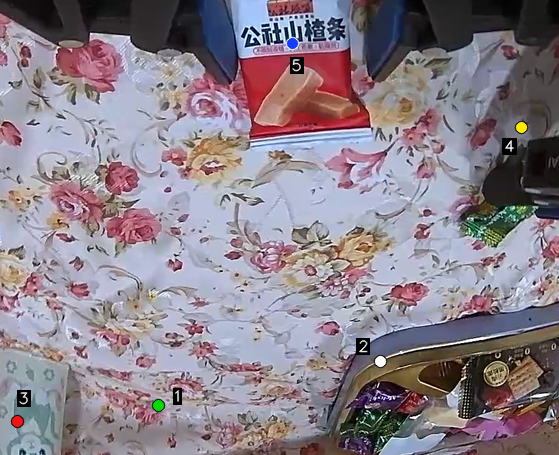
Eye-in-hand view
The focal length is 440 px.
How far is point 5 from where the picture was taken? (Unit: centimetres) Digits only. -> 13.7
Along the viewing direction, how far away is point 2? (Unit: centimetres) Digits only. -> 28.7
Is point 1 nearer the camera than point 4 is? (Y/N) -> N
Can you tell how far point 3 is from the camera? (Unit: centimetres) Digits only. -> 28.1
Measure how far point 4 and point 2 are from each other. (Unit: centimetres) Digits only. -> 17.3
